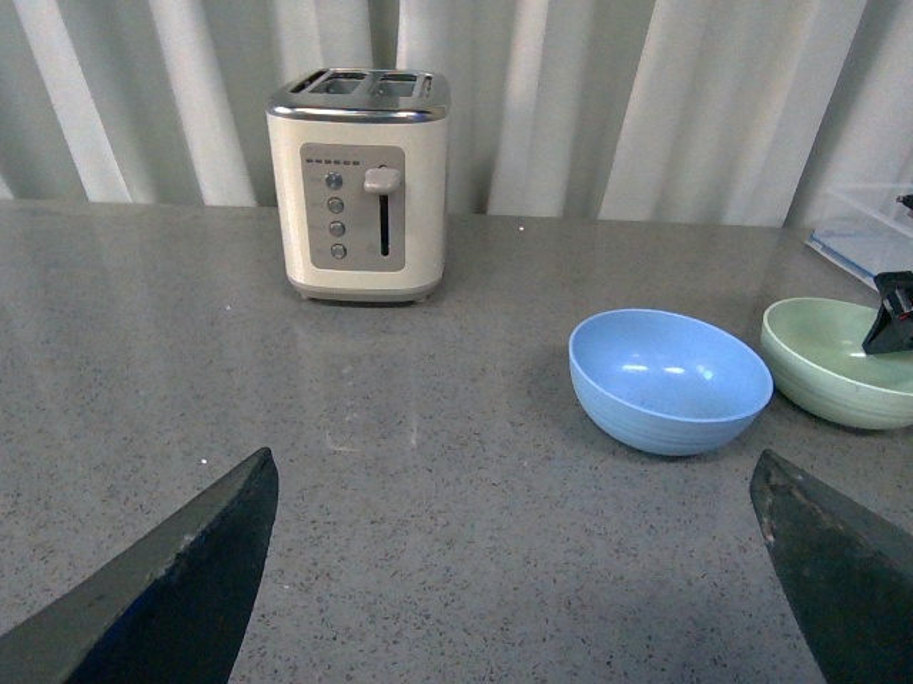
> What's the lateral misalignment of the blue bowl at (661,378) relative to the jaws?
right by 0.150 meters
> How far must the jaws travel forward to reach the level of the blue bowl?
approx. 0.291 meters
